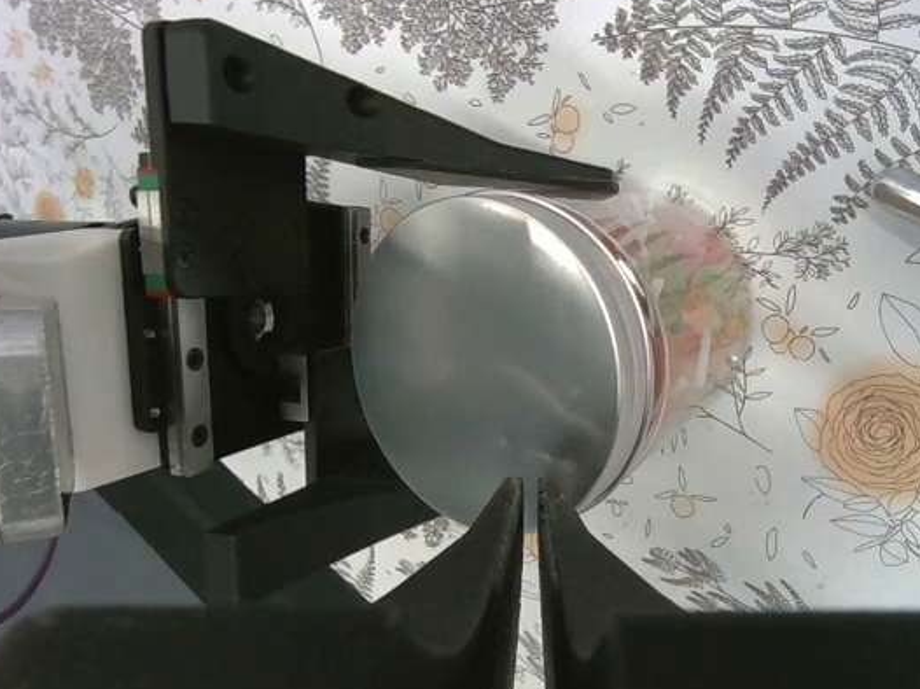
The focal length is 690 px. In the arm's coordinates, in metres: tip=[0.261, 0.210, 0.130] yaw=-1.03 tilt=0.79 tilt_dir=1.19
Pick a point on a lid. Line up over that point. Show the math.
Lid: at (502, 359)
Where the gripper would land: (702, 379)
Error right in the picture ~ -0.017 m
Error up in the picture ~ 0.023 m
Picture right, in the arm's axes = (cos(yaw), sin(yaw)) = (cos(-1.03), sin(-1.03)) = (0.515, -0.857)
Picture up, in the arm's axes = (-sin(yaw), cos(yaw)) = (0.857, 0.515)
Move = error right * picture right + error up * picture up = -0.017 * (0.515, -0.857) + 0.023 * (0.857, 0.515) = (0.011, 0.026) m
Goal = tip + move = (0.261, 0.210) + (0.011, 0.026) = (0.272, 0.236) m
Length of the move = sqrt(0.011**2 + 0.026**2) = 0.028 m
Lined up already (within 0.02 m)? 0.028 >= 0.02, so no
